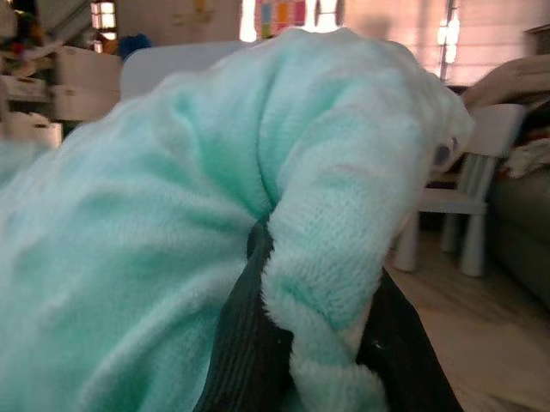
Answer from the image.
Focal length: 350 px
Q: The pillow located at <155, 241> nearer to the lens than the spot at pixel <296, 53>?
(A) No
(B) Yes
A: (B)
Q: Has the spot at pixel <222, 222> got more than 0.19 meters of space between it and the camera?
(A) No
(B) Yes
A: (A)
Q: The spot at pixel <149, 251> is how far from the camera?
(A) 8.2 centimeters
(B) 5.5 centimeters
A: (A)
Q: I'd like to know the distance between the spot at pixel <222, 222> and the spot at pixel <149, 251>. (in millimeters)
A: 22 millimeters
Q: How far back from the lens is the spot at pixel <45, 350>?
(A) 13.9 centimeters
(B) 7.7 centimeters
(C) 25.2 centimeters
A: (B)
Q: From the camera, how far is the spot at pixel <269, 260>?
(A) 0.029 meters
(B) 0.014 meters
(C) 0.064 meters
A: (C)
